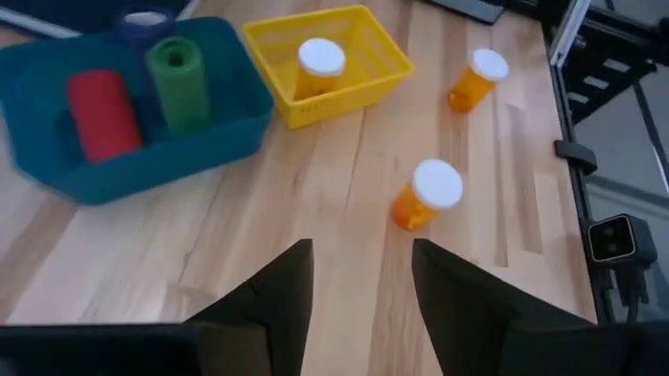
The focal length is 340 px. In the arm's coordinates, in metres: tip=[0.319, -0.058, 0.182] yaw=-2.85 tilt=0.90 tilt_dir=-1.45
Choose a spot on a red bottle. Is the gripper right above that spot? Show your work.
Red bottle: pixel (102, 113)
Where the gripper would land: (299, 334)
Gap right in the image ≈ -0.181 m
Gap up in the image ≈ 0.160 m
Image right, in the arm's axes = (cos(yaw), sin(yaw)) = (cos(-2.85), sin(-2.85)) = (-0.958, -0.287)
Image up, in the arm's axes = (-sin(yaw), cos(yaw)) = (0.287, -0.958)
Move = gap right × image right + gap up × image up = -0.181 × (-0.958, -0.287) + 0.160 × (0.287, -0.958) = (0.219, -0.101) m
Goal = tip + move = (0.319, -0.058) + (0.219, -0.101) = (0.538, -0.159) m
Distance to move = √(0.219² + (-0.101)²) = 0.241 m
Lined up (within 0.02 m)? 0.241 ≥ 0.02, so no
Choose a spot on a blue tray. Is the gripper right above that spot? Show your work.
Blue tray: pixel (63, 172)
Where the gripper would land: (299, 334)
Gap right in the image ≈ -0.174 m
Gap up in the image ≈ 0.087 m
Image right, in the arm's axes = (cos(yaw), sin(yaw)) = (cos(-2.85), sin(-2.85)) = (-0.958, -0.287)
Image up, in the arm's axes = (-sin(yaw), cos(yaw)) = (0.287, -0.958)
Move = gap right × image right + gap up × image up = -0.174 × (-0.958, -0.287) + 0.087 × (0.287, -0.958) = (0.192, -0.033) m
Goal = tip + move = (0.319, -0.058) + (0.192, -0.033) = (0.511, -0.091) m
Distance to move = √(0.192² + (-0.033)²) = 0.195 m
Lined up (within 0.02 m)? 0.195 ≥ 0.02, so no
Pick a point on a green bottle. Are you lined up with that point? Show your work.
Green bottle: pixel (180, 84)
Where the gripper would land: (299, 334)
Gap right in the image ≈ -0.107 m
Gap up in the image ≈ 0.150 m
Image right, in the arm's axes = (cos(yaw), sin(yaw)) = (cos(-2.85), sin(-2.85)) = (-0.958, -0.287)
Image up, in the arm's axes = (-sin(yaw), cos(yaw)) = (0.287, -0.958)
Move = gap right × image right + gap up × image up = -0.107 × (-0.958, -0.287) + 0.150 × (0.287, -0.958) = (0.146, -0.113) m
Goal = tip + move = (0.319, -0.058) + (0.146, -0.113) = (0.465, -0.171) m
Distance to move = √(0.146² + (-0.113)²) = 0.185 m
Lined up (within 0.02 m)? 0.185 ≥ 0.02, so no
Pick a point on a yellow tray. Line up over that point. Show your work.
Yellow tray: pixel (361, 43)
Where the gripper would land: (299, 334)
Gap right in the image ≈ 0.051 m
Gap up in the image ≈ 0.325 m
Image right, in the arm's axes = (cos(yaw), sin(yaw)) = (cos(-2.85), sin(-2.85)) = (-0.958, -0.287)
Image up, in the arm's axes = (-sin(yaw), cos(yaw)) = (0.287, -0.958)
Move = gap right × image right + gap up × image up = 0.051 × (-0.958, -0.287) + 0.325 × (0.287, -0.958) = (0.044, -0.326) m
Goal = tip + move = (0.319, -0.058) + (0.044, -0.326) = (0.363, -0.384) m
Distance to move = √(0.044² + (-0.326)²) = 0.329 m
Lined up before the move (within 0.02 m)? 0.329 ≥ 0.02, so no
